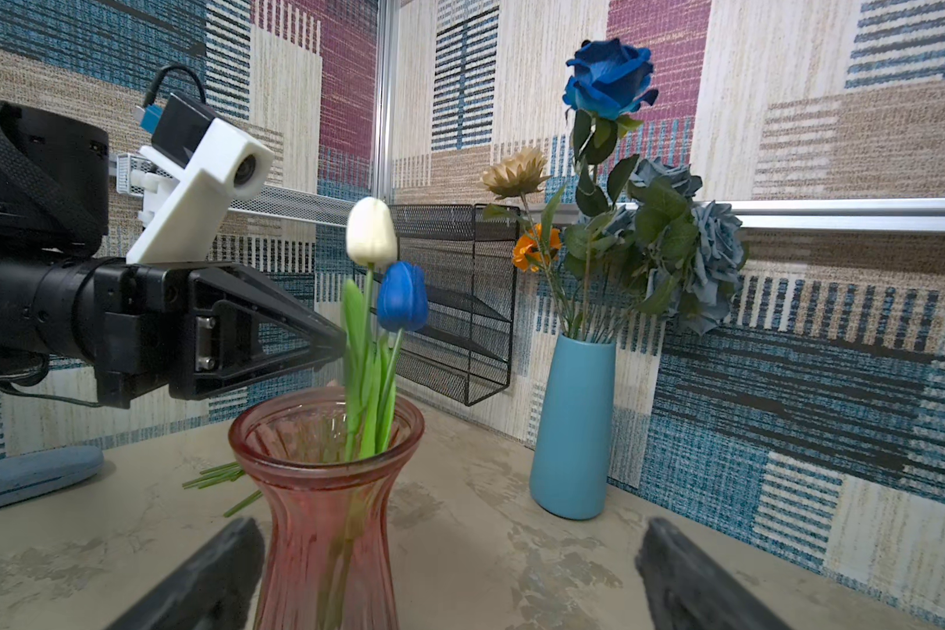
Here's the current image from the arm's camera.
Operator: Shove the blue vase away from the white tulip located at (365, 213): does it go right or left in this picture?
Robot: Right.
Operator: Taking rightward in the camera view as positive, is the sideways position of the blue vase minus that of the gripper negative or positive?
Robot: Positive.
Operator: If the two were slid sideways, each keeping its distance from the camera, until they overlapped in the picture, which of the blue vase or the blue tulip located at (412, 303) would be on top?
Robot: The blue tulip.
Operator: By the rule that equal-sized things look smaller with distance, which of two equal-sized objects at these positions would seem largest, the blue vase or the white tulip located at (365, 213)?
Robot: The white tulip.
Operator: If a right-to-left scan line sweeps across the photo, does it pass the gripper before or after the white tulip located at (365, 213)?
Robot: Before.
